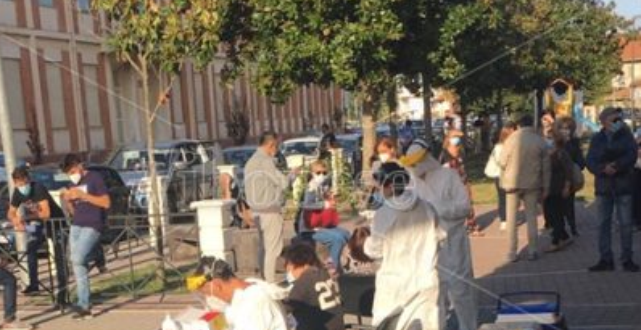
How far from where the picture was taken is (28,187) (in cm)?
921

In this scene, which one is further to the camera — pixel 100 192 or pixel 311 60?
pixel 311 60

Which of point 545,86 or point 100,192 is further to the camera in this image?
point 545,86

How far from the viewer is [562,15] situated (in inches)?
1160

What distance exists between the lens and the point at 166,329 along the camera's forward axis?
199 inches

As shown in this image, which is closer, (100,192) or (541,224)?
(100,192)

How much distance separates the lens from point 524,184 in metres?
10.2

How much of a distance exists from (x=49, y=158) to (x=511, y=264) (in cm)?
2364

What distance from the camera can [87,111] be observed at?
33353 mm

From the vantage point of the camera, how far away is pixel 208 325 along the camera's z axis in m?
4.90

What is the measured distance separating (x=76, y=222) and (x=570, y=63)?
2577cm

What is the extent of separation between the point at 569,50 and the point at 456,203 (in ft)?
85.3

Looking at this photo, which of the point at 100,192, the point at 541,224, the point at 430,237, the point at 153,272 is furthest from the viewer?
the point at 541,224

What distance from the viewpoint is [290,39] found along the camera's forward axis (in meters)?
17.2

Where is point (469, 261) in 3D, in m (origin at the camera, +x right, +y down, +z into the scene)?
(1.17, 0.76, 6.43)

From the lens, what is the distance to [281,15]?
17.3m

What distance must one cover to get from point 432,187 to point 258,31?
12.2 metres

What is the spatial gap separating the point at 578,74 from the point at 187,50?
76.8 feet

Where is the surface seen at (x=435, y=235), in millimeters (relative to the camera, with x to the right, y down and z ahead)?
(763, 472, 5429)

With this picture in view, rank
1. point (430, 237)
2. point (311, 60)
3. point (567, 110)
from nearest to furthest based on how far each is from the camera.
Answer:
point (430, 237)
point (311, 60)
point (567, 110)

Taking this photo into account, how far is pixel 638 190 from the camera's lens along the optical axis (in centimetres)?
1179

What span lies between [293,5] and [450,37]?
3665 mm

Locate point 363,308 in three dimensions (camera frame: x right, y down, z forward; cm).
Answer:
(35, 120, 679)
